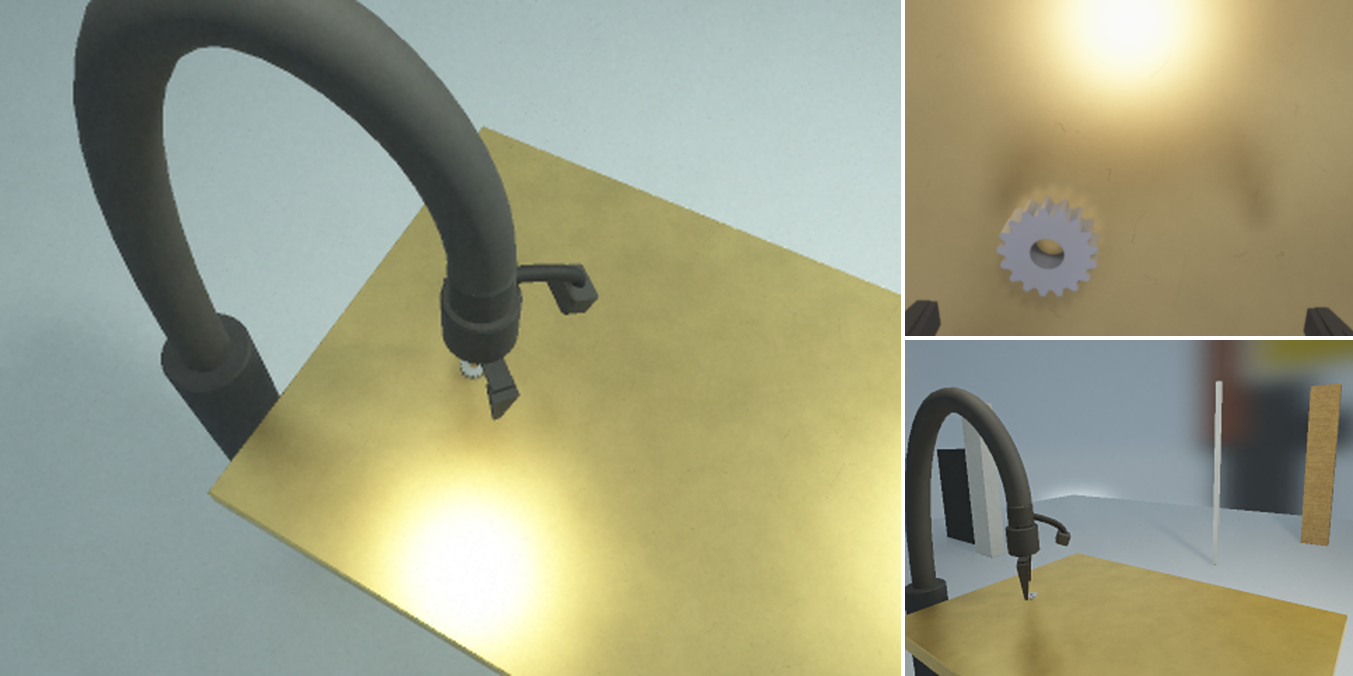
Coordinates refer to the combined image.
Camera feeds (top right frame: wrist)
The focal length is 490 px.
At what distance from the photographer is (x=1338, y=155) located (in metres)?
0.133

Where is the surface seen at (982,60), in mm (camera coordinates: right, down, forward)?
(-38, -28, 126)

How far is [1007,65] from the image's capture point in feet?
0.415

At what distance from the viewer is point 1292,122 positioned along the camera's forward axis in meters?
0.130

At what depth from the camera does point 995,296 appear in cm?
15.3

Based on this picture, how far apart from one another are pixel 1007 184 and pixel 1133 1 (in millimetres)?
61

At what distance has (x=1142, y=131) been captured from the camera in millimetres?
132

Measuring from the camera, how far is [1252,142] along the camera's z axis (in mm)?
132

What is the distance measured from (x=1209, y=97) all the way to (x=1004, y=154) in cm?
5.8

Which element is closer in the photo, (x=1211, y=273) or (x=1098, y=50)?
(x=1098, y=50)

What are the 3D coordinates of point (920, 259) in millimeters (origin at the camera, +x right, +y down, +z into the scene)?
(-64, 28, 148)

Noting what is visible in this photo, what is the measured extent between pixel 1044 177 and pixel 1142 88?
0.122 ft

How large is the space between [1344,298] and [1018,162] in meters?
0.105

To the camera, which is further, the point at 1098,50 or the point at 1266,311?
the point at 1266,311

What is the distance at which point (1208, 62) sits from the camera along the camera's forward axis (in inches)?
4.93

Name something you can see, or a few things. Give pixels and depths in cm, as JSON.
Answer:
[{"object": "gear", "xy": [1041, 262], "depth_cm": 14.1}]

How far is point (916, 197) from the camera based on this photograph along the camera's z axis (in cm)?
14.1
